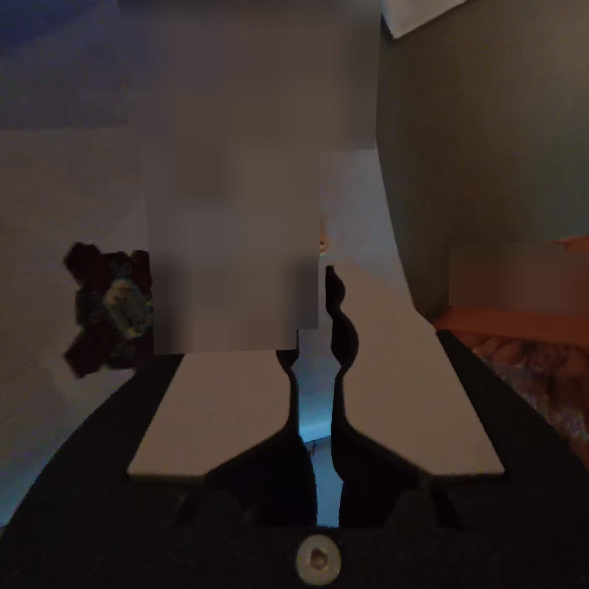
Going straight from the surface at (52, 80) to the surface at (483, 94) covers 181 millimetres.
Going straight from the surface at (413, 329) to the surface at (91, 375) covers 120 millimetres.
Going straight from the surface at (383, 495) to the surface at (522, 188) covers 164 millimetres.
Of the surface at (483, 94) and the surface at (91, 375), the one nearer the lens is the surface at (91, 375).
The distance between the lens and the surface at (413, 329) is 93 millimetres.
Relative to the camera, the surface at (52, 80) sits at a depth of 152 millimetres.
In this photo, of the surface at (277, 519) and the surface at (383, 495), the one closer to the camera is the surface at (383, 495).
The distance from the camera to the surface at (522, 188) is 173 millimetres.
